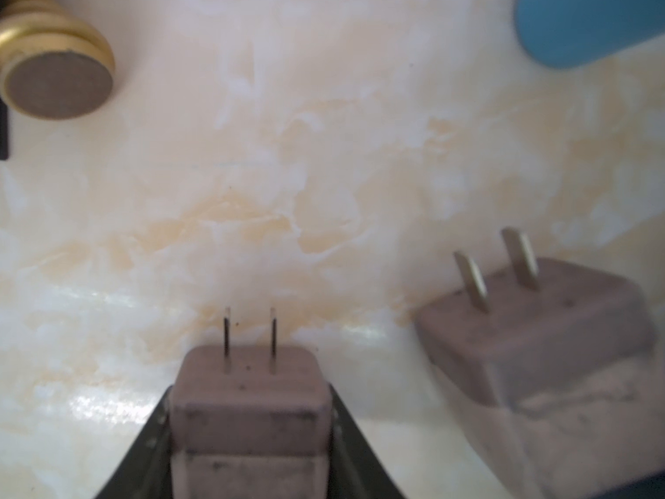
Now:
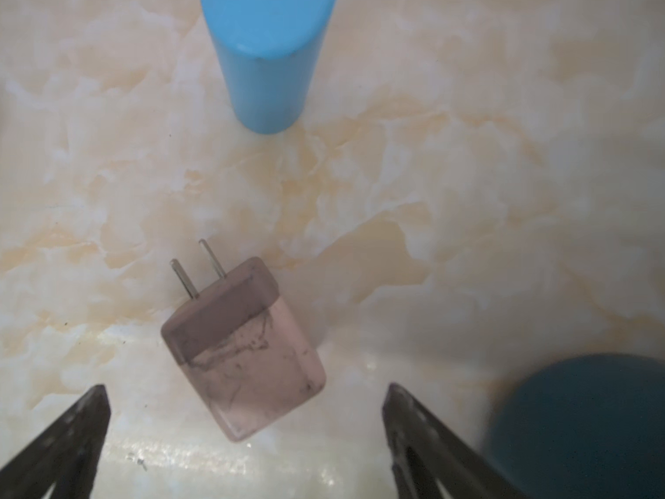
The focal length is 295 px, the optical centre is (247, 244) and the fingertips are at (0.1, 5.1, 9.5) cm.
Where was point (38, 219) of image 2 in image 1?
[203, 181]
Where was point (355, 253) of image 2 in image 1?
[657, 244]
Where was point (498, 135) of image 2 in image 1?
out of view
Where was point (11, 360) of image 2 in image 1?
[158, 367]
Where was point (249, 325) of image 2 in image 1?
[618, 367]
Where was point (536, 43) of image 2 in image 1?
out of view
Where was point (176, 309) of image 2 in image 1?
[400, 311]
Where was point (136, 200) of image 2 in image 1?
[350, 159]
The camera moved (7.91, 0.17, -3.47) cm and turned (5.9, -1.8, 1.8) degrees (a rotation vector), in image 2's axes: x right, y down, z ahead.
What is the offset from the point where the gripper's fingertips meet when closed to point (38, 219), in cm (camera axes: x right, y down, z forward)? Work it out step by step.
In image 1: (203, 181)
Lens distortion: small
With the camera's turn undone = (203, 181) rotated by (-5.9, 1.8, -1.8) degrees = (212, 214)
Shift in x = 212 - 38 = 174 px
Pixels from centre = 212 - 247 = -35 px
Depth = (focal length * move right - pixels from centre * move ahead) / shift = (295 * 7.91 - (-35) * (-3.47)) / 174 = (2333.45 - 121.45) / 174 = 2212 / 174 = 12.7 cm
Right of the camera = (x - centre x) * depth / focal length = (38 - 247) * 12.7 / 295 = -9.0 cm
Down from the camera = (y - centre y) * depth / focal length = (219 - 244) * 12.7 / 295 = -1.1 cm
Offset = (right, down, depth) - fingertips = (-9.0, -1.1, 12.7) - (0.1, 5.1, 9.5) = (-9.1, -6.2, 3.2) cm
Would closing now pinch that exact spot? no
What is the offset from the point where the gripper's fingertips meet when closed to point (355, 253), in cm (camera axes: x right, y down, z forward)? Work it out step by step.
In image 1: (657, 244)
Lens distortion: small
With the camera's turn undone = (657, 244) rotated by (-5.9, 1.8, -1.8) degrees = (687, 261)
Shift in x = 687 - 355 = 332 px
Pixels from centre = 687 - 247 = 440 px
Depth = (focal length * move right - pixels from centre * move ahead) / shift = (295 * 7.91 - 440 * (-3.47)) / 332 = (2333.45 - (-1526.8)) / 332 = 3860.25 / 332 = 11.6 cm
Right of the camera = (x - centre x) * depth / focal length = (355 - 247) * 11.6 / 295 = 4.2 cm
Down from the camera = (y - centre y) * depth / focal length = (253 - 244) * 11.6 / 295 = 0.4 cm
Offset = (right, down, depth) - fingertips = (4.2, 0.4, 11.6) - (0.1, 5.1, 9.5) = (4.1, -4.7, 2.1) cm
Would closing now pinch that exact spot? no
